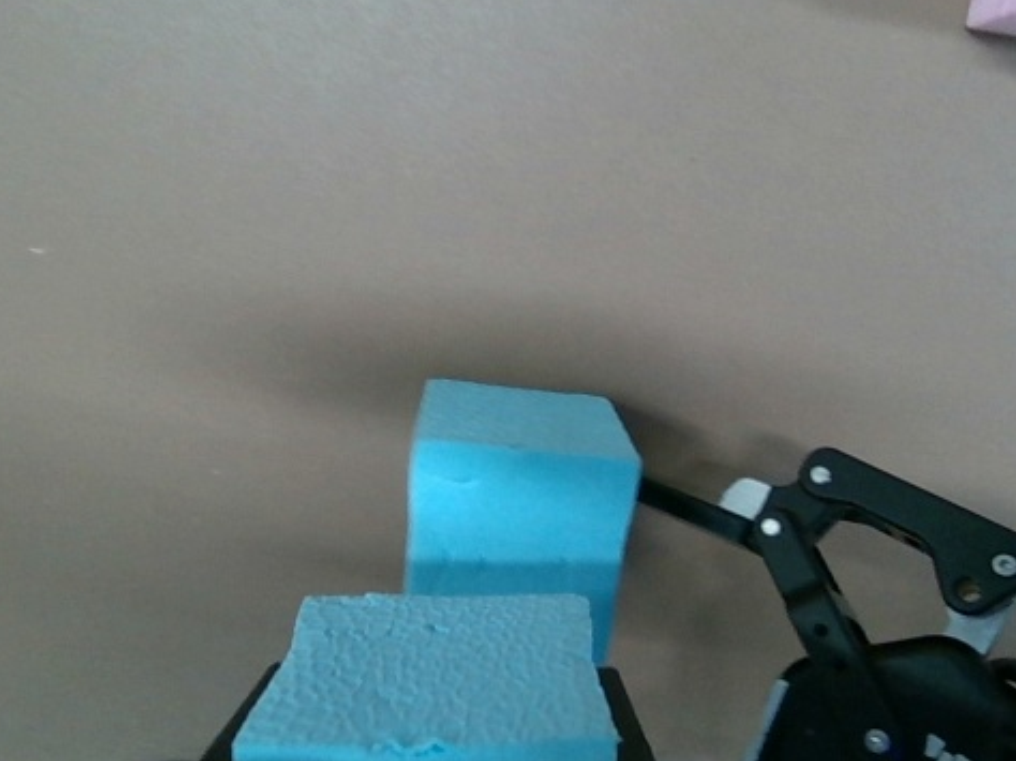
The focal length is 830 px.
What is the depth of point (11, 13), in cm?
23.5
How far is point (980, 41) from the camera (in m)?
0.24
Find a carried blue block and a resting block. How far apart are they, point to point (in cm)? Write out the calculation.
Carried blue block: at (425, 740), depth ≈ 11.8 cm
Resting block: at (517, 515), depth ≈ 21.4 cm
Offset across the image ≈ 2.4 cm
Depth offset = 21.4 - 11.8 = 9.6 cm
Straight-line distance = √(offset across the image² + depth offset²) = √(2.4² + 9.6²) = 9.9 cm
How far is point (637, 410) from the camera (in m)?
0.27
